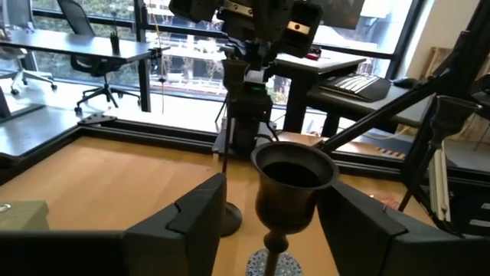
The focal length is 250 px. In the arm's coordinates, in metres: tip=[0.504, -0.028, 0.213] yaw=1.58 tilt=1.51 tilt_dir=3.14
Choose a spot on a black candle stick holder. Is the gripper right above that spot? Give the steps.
Black candle stick holder: pixel (298, 171)
Where the gripper would land: (270, 183)
Error right in the picture ≈ 0.012 m
Error up in the picture ≈ 0.001 m
Picture right, in the arm's axes = (cos(yaw), sin(yaw)) = (cos(1.58), sin(1.58)) = (-0.009, 1.000)
Picture up, in the arm's axes = (-sin(yaw), cos(yaw)) = (-1.000, -0.009)
Move = error right × picture right + error up × picture up = 0.012 × (-0.009, 1.000) + 0.001 × (-1.000, -0.009) = (-0.001, 0.012) m
Goal = tip + move = (0.504, -0.028) + (-0.001, 0.012) = (0.503, -0.016) m
Distance to move = √((-0.001)² + 0.012²) = 0.012 m
Lined up (within 0.02 m)? 0.012 < 0.02, so yes
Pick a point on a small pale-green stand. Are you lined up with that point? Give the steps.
Small pale-green stand: pixel (23, 214)
Where the gripper would land: (270, 183)
Error right in the picture ≈ -0.164 m
Error up in the picture ≈ 0.050 m (measured parallel to the ground, though from here the point appears below the landing spot)
Picture right, in the arm's axes = (cos(yaw), sin(yaw)) = (cos(1.58), sin(1.58)) = (-0.009, 1.000)
Picture up, in the arm's axes = (-sin(yaw), cos(yaw)) = (-1.000, -0.009)
Move = error right × picture right + error up × picture up = -0.164 × (-0.009, 1.000) + 0.050 × (-1.000, -0.009) = (-0.049, -0.164) m
Goal = tip + move = (0.504, -0.028) + (-0.049, -0.164) = (0.455, -0.192) m
Distance to move = √((-0.049)² + (-0.164)²) = 0.171 m
Lined up (within 0.02 m)? 0.171 ≥ 0.02, so no
